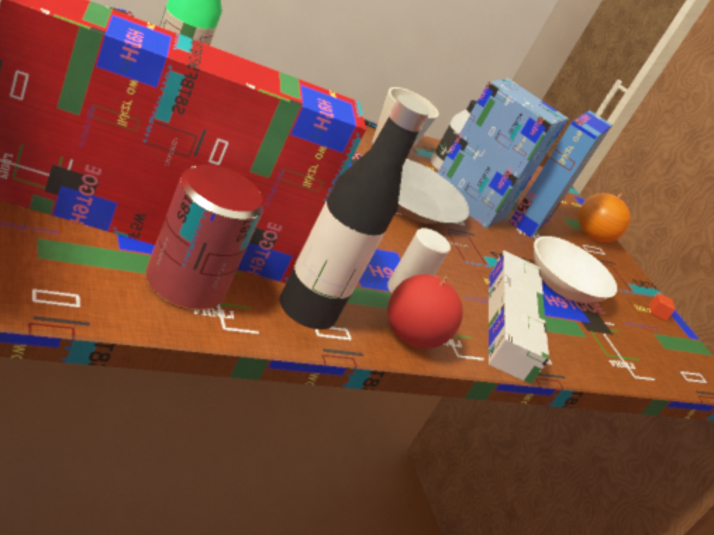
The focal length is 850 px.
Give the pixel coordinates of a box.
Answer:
(517,318)

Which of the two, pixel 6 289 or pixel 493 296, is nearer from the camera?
pixel 6 289

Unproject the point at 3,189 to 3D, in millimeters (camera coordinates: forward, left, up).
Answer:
(751, 310, 69)

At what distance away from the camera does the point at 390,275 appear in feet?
3.08

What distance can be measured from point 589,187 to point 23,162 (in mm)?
1020

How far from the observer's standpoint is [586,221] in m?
1.24

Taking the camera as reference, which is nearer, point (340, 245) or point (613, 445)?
point (340, 245)

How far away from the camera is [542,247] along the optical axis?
1113 millimetres

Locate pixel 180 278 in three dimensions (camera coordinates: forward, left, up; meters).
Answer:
(0.725, 0.149, -0.009)

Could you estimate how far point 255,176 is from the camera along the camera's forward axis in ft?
2.52

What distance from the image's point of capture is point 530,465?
1513mm

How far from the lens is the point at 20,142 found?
726 mm

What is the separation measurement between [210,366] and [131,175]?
0.602 ft

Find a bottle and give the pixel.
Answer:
[352,223]

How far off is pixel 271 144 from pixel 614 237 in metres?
0.67

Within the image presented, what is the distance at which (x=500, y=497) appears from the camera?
61.77 inches

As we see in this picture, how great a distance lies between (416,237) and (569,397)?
0.802ft

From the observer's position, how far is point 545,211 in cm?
115.4
